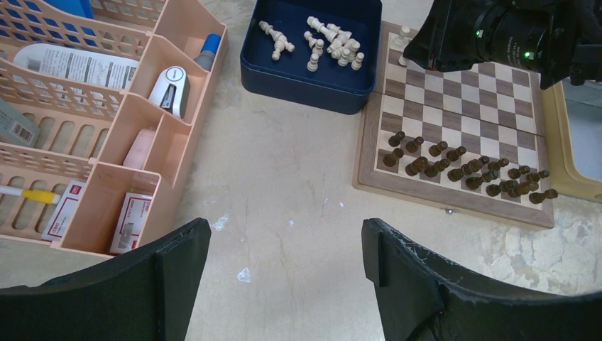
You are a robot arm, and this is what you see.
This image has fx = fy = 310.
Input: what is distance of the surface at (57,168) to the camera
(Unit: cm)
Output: Maybe 33.8 cm.
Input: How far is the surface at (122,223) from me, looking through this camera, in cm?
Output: It's about 34.0 cm away.
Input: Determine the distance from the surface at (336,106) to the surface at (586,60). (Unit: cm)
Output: About 26.7 cm, straight-line.
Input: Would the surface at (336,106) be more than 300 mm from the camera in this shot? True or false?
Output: true
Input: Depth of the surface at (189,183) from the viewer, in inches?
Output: That's 15.2 in.
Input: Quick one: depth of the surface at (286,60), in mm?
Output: Maybe 468 mm.
